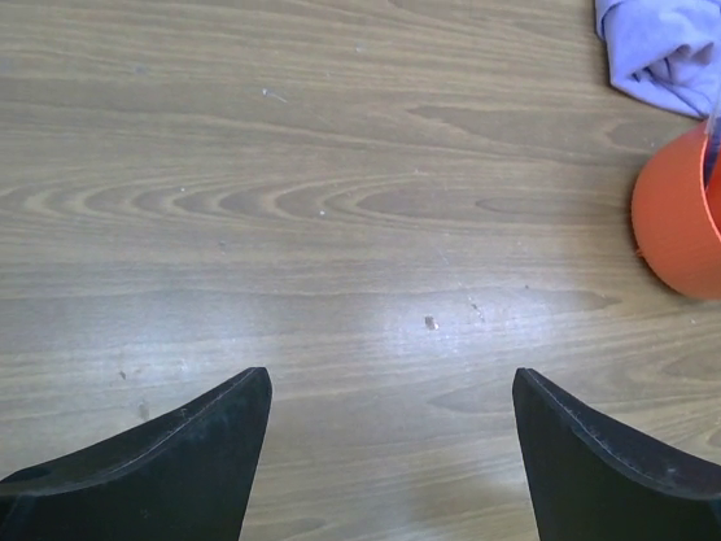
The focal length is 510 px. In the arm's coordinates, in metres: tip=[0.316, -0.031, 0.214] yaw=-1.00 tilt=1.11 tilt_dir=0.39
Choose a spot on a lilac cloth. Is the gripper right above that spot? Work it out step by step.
Lilac cloth: at (672, 47)
Spot straight below the gripper: (299, 404)
Error right in the picture ≈ 0.285 m
Error up in the picture ≈ 0.296 m
Picture right, in the arm's axes = (cos(yaw), sin(yaw)) = (cos(-1.00), sin(-1.00)) = (0.540, -0.841)
Picture up, in the arm's axes = (-sin(yaw), cos(yaw)) = (0.841, 0.540)
Move = error right · picture right + error up · picture up = 0.285 · (0.540, -0.841) + 0.296 · (0.841, 0.540) = (0.403, -0.080) m
Goal = tip + move = (0.316, -0.031) + (0.403, -0.080) = (0.719, -0.111) m
Distance to move = √(0.403² + (-0.080)²) = 0.411 m
Lined up (within 0.02 m)? 0.411 ≥ 0.02, so no
